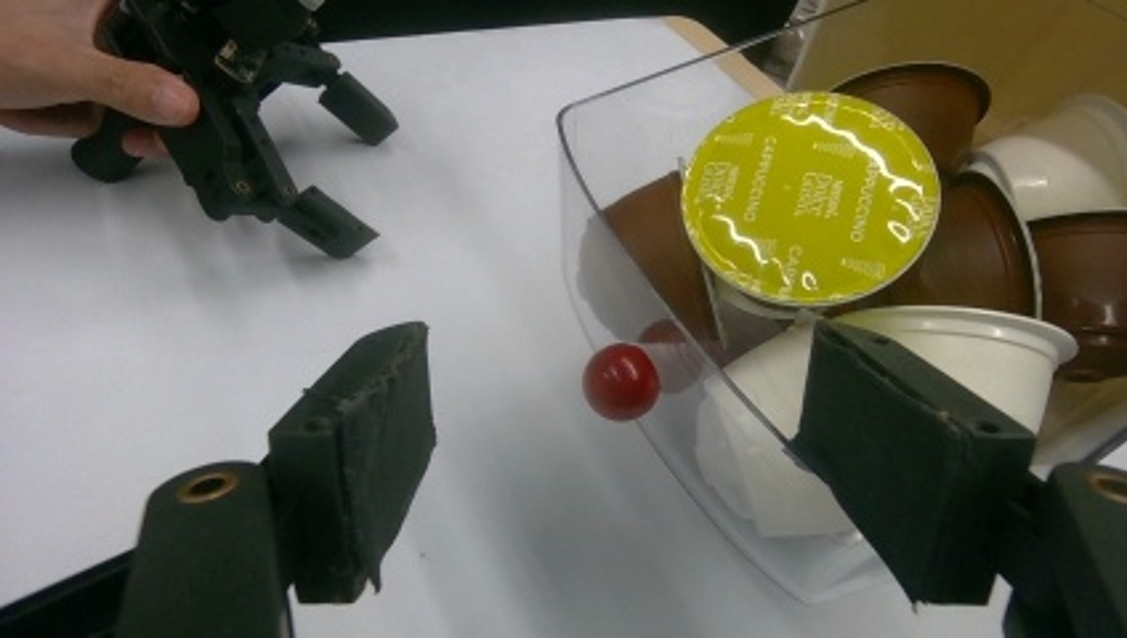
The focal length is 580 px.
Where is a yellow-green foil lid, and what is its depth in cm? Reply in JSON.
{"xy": [812, 179], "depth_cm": 12.6}
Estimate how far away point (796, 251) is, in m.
0.122
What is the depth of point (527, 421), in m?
0.247
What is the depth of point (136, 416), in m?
0.219
